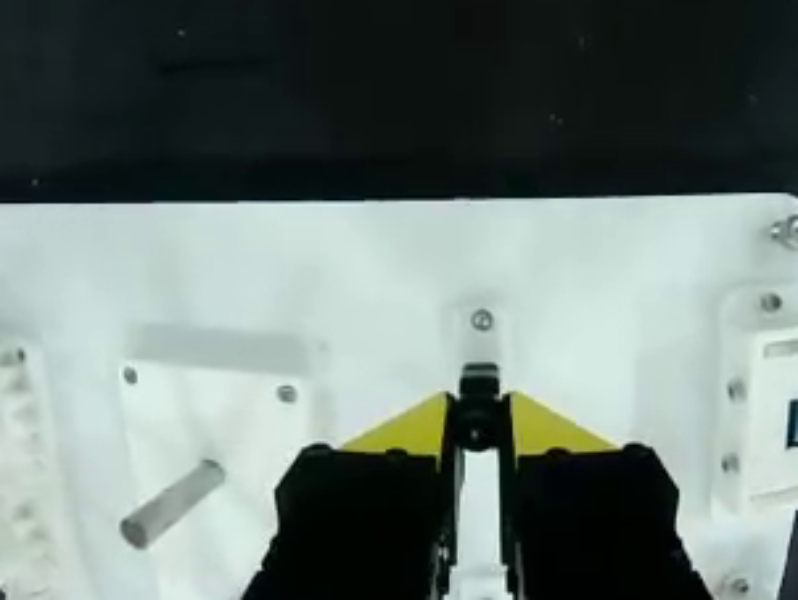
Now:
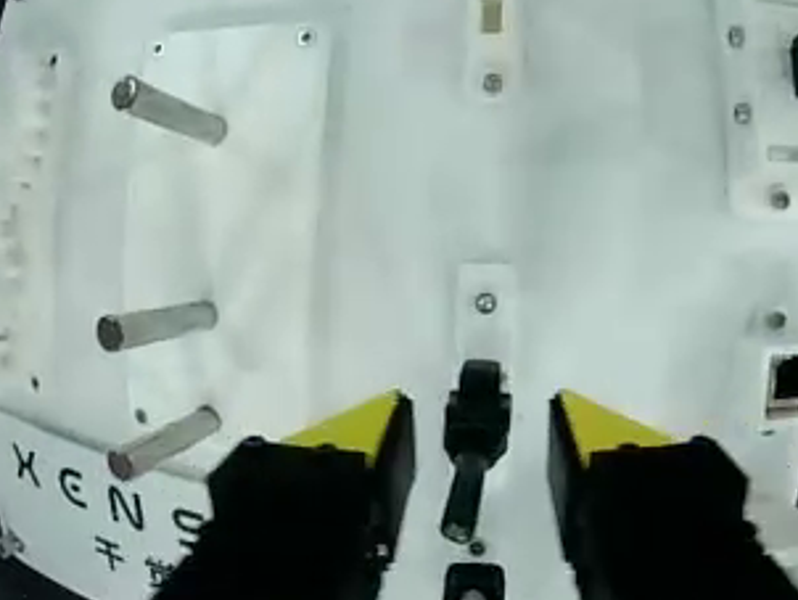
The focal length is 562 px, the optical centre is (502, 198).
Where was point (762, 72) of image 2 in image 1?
[758, 429]
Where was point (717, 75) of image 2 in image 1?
[710, 396]
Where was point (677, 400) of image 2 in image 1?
out of view
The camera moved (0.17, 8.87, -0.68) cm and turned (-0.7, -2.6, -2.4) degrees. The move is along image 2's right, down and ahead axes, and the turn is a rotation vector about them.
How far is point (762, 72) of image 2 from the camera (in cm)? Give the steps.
In image 1: (758, 429)
Lens distortion: too large to triangulate
Depth: about 12.4 cm
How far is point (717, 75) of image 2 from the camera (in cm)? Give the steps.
In image 1: (710, 396)
Lens distortion: too large to triangulate
Depth: about 14.4 cm
